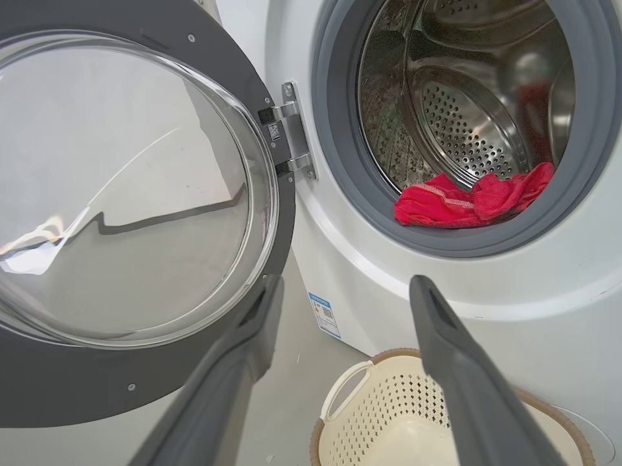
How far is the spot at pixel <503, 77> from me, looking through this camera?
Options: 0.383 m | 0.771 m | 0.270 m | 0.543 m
0.543 m

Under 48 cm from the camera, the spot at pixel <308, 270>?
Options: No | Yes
No

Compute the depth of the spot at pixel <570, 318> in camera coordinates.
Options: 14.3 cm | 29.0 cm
29.0 cm

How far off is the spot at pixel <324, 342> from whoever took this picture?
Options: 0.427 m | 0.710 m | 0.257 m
0.710 m

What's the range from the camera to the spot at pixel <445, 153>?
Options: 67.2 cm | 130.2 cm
67.2 cm

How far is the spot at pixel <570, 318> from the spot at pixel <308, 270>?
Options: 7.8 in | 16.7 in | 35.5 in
16.7 in

